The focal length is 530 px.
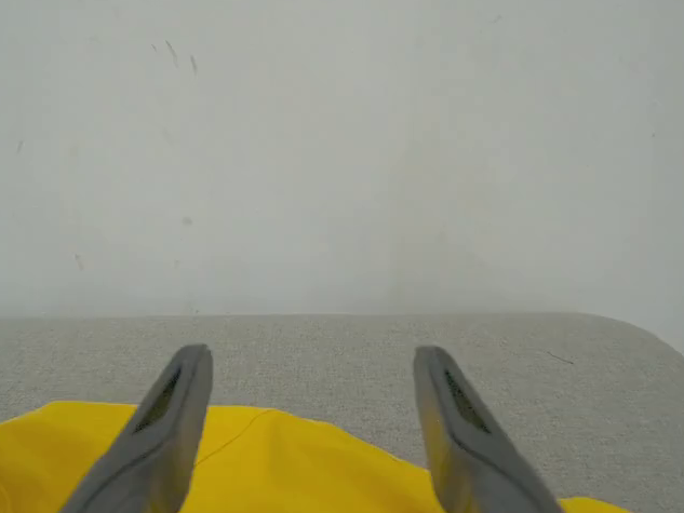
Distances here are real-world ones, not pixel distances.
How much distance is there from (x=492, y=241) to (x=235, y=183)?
27.9cm

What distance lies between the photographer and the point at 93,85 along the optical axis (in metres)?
0.490

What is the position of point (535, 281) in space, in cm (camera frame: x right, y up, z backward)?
(21.7, -2.9, -60.8)

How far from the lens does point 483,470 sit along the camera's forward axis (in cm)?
7.7

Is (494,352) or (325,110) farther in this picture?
(325,110)

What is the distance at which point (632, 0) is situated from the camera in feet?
1.586

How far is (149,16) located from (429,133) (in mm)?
274

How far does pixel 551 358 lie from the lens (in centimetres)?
42.4

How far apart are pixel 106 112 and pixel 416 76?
0.292m

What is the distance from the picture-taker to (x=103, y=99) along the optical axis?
1.629 feet

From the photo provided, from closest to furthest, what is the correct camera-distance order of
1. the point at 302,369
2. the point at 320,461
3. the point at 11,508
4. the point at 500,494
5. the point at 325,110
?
the point at 500,494 < the point at 11,508 < the point at 320,461 < the point at 302,369 < the point at 325,110

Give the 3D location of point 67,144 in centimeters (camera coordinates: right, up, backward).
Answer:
(-26.8, 11.0, -51.2)

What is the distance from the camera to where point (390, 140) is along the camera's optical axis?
0.529 m

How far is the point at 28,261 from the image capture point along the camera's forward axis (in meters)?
0.568

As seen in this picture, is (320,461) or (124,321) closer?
(320,461)

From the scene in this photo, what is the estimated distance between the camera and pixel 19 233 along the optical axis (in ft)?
1.811

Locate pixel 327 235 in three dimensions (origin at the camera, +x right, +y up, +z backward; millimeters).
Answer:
(-15, 21, -571)

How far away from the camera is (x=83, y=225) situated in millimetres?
551

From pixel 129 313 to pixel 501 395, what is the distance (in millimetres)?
427

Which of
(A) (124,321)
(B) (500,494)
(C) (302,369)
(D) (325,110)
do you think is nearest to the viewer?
(B) (500,494)

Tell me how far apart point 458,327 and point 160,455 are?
0.409 metres

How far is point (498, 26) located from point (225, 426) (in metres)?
0.412
